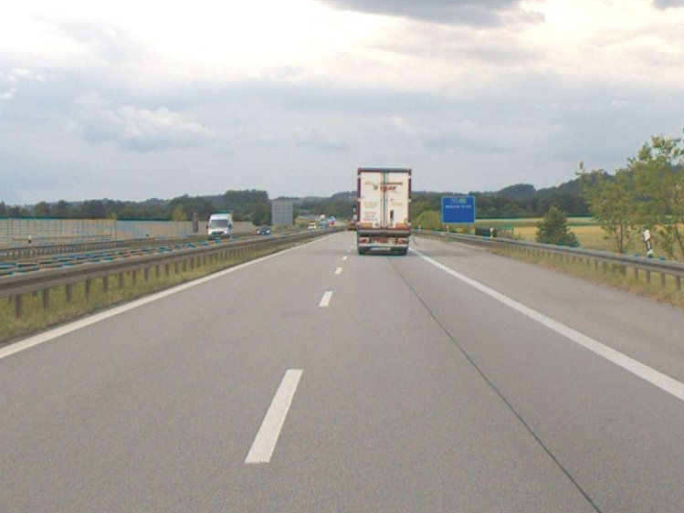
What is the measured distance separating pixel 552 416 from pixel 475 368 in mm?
3774

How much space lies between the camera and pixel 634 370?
15629 millimetres

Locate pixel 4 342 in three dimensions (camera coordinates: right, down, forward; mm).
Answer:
(-4277, 1040, 18776)

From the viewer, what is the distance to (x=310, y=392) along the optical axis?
13311 millimetres

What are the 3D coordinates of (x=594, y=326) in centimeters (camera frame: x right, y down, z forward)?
(389, 102, 2262)

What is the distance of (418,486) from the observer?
8.66m

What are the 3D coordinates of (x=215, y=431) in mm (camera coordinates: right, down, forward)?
(-929, 1223, 10907)

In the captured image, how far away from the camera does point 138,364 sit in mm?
15888

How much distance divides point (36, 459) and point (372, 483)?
7.45ft

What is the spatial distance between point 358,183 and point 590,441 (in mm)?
59265

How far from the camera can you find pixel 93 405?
1235 centimetres

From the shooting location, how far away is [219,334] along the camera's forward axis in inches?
783

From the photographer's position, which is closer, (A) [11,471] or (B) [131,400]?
(A) [11,471]

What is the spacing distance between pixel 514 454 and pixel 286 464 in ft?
5.11

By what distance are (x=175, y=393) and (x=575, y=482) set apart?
5371 mm

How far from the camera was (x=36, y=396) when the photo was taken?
510 inches

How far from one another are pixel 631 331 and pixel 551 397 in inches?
330

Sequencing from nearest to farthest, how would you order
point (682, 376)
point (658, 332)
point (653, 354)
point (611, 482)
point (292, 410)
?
point (611, 482)
point (292, 410)
point (682, 376)
point (653, 354)
point (658, 332)

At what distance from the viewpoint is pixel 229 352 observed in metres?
17.3

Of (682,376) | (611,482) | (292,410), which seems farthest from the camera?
(682,376)

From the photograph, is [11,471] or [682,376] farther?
[682,376]

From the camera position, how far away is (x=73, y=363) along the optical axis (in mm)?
15924

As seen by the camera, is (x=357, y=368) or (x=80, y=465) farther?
(x=357, y=368)
